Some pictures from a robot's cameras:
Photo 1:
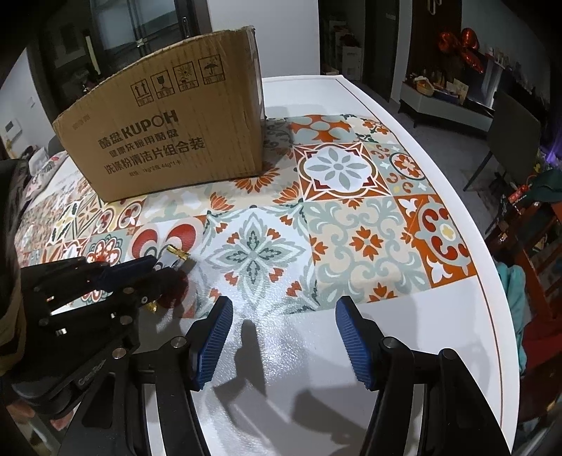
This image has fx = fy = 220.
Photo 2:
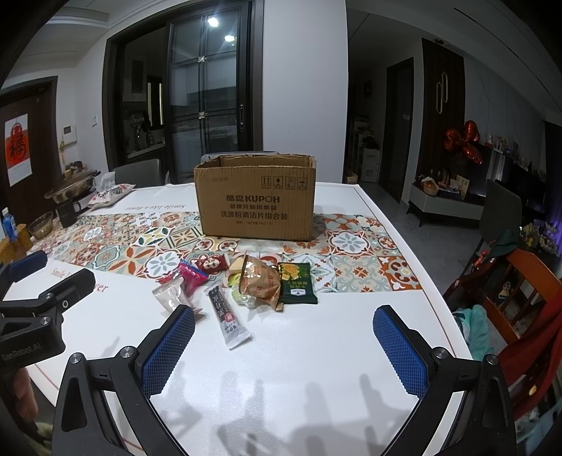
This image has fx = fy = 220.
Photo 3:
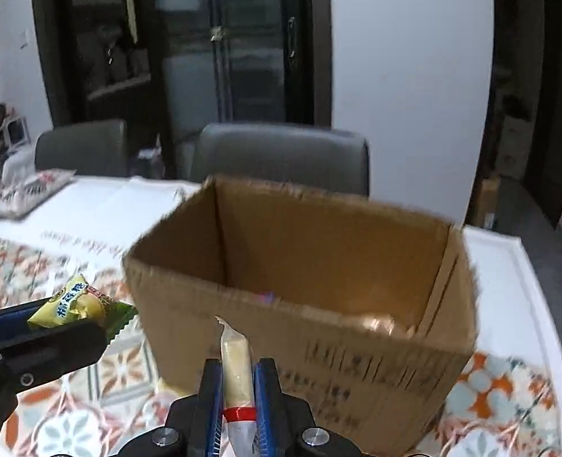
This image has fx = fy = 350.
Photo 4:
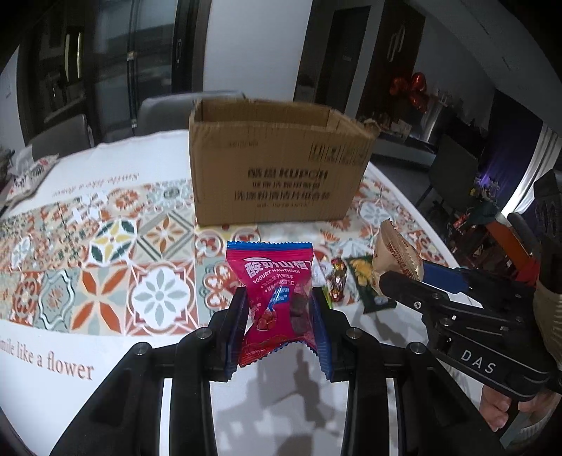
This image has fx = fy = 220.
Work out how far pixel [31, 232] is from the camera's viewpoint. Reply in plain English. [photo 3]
Somewhere near 56.5 cm.
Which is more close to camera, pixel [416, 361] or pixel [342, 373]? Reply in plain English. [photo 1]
Pixel [416, 361] is in front.
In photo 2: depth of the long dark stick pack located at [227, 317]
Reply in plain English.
25.1 cm or so.
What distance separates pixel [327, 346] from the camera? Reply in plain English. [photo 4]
It's 7.8 cm away.
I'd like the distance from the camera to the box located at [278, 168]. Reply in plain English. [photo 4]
Close to 24.7 cm.
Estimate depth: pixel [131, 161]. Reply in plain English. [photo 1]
Looks like 17.7 cm.
